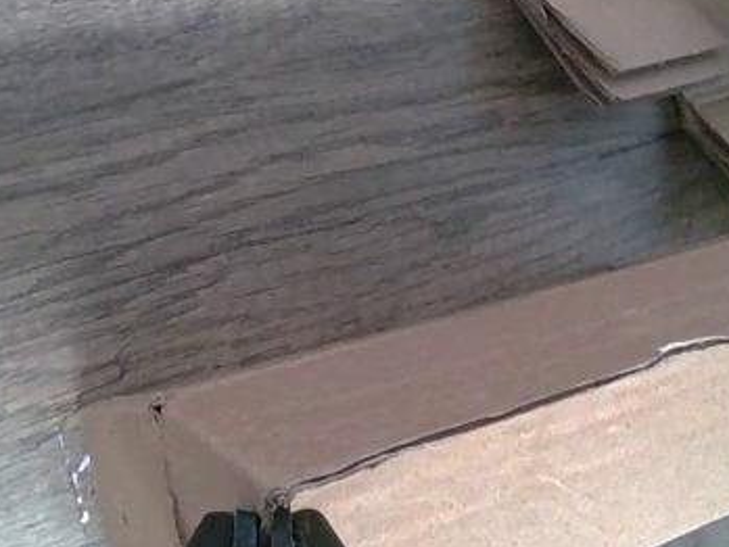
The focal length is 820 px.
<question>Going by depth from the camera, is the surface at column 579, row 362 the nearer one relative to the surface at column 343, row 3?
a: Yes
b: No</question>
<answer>a</answer>
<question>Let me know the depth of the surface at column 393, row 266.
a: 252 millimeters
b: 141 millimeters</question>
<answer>a</answer>
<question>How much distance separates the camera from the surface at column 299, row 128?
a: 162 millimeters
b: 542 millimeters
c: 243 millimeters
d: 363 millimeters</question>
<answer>c</answer>
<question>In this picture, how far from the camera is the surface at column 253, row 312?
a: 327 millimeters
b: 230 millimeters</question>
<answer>b</answer>
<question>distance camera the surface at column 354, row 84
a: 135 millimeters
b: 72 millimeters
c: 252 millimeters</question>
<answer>c</answer>
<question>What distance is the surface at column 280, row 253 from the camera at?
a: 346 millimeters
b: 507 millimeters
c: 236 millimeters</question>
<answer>c</answer>
